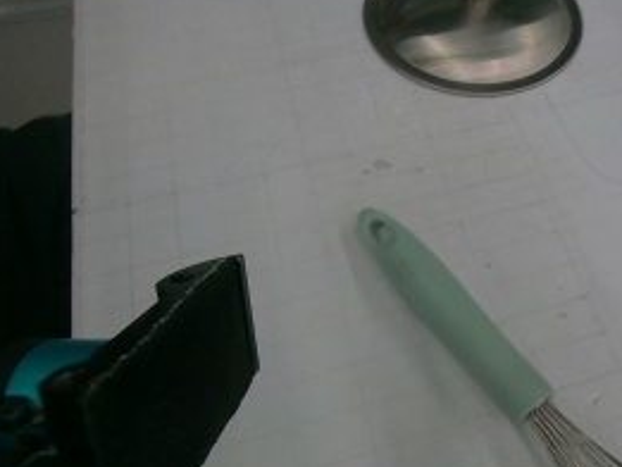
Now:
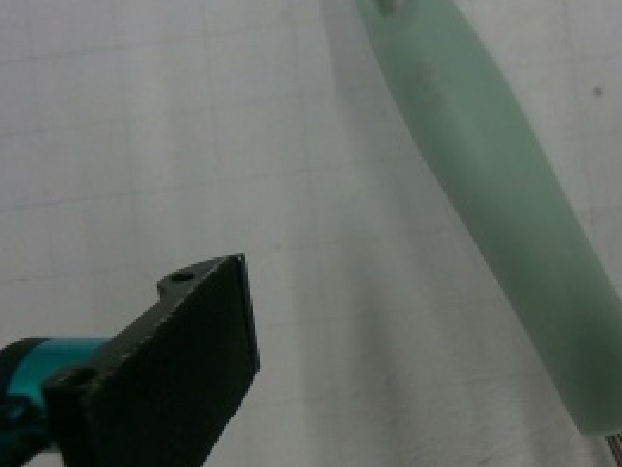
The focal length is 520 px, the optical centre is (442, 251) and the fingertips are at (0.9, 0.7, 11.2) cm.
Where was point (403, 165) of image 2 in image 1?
[396, 314]
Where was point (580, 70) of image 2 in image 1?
[477, 256]
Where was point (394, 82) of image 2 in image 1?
[388, 271]
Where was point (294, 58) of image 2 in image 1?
[331, 271]
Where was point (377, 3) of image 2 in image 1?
[374, 238]
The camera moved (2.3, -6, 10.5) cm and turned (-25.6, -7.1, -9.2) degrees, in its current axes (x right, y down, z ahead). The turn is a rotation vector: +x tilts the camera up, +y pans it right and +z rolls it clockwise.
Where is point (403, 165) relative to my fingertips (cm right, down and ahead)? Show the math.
Same point in image 1: (396, 314)
Lens distortion: small
Corrected for the turn = (396, 314) rotated by (25.6, 7.1, 9.2) degrees = (470, 73)
Shift in y = 73 - 165 = -92 px
Pixels from centre = 73 - 251 = -178 px
Depth = (focal length × move down - pixels from centre × move ahead) / shift = (520 × (-6) - (-178) × 10.5) / (-92) = (-3120 - (-1869)) / (-92) = -1251 / (-92) = 13.6 cm
Right of the camera = (x - centre x) × depth / focal length = (403 - 442) × 13.6 / 520 = -1.0 cm
Down from the camera = (y - centre y) × depth / focal length = (165 - 251) × 13.6 / 520 = -2.2 cm
From the fingertips = (right, down, depth) - fingertips = (-1.0, -2.2, 13.6) - (0.9, 0.7, 11.2) = (-1.9, -2.9, 2.4) cm
Would closing now pinch that exact spot? no
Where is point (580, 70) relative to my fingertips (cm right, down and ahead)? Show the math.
Same point in image 1: (477, 256)
Lens distortion: small
Corrected for the turn = (477, 256) rotated by (25.6, 7.1, 9.2) degrees = (569, 19)
Shift in y = 19 - 70 = -51 px
Pixels from centre = 19 - 251 = -232 px
Depth = (focal length × move down - pixels from centre × move ahead) / shift = (520 × (-6) - (-232) × 10.5) / (-51) = (-3120 - (-2436)) / (-51) = -684 / (-51) = 13.4 cm
Right of the camera = (x - centre x) × depth / focal length = (580 - 442) × 13.4 / 520 = 3.6 cm
Down from the camera = (y - centre y) × depth / focal length = (70 - 251) × 13.4 / 520 = -4.7 cm
From the fingertips = (right, down, depth) - fingertips = (3.6, -4.7, 13.4) - (0.9, 0.7, 11.2) = (2.7, -5.4, 2.2) cm
Would closing now pinch that exact spot? no
